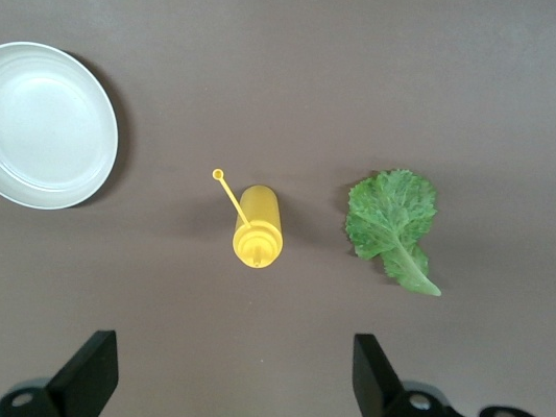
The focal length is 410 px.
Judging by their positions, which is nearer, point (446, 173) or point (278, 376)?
point (446, 173)

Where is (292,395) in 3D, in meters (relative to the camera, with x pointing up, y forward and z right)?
(-0.281, 0.614, 0.022)

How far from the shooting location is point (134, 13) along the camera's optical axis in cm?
45.0

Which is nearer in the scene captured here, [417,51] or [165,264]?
[417,51]

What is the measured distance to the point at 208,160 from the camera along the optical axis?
0.503 meters

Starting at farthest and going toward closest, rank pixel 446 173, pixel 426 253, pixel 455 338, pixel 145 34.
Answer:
1. pixel 455 338
2. pixel 426 253
3. pixel 446 173
4. pixel 145 34

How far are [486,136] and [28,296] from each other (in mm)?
649

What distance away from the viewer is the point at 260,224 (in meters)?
0.384

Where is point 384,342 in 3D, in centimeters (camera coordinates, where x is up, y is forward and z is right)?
(-19.1, 58.4, 15.1)

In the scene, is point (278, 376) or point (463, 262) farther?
point (278, 376)

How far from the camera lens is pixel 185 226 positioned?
0.531 metres

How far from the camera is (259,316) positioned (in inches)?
22.52

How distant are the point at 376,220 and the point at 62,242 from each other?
1.366 feet

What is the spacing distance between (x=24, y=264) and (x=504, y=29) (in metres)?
0.677

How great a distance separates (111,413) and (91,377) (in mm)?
599

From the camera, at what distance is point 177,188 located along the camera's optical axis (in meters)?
0.514

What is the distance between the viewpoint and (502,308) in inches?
22.30

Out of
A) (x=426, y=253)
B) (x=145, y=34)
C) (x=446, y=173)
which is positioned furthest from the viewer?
(x=426, y=253)

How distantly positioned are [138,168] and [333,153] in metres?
0.247

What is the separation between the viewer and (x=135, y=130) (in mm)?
491

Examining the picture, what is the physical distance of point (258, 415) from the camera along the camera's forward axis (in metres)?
0.625

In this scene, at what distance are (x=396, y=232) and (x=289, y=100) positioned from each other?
0.691ft

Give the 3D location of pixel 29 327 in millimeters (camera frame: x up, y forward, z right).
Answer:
(-174, 579, -362)
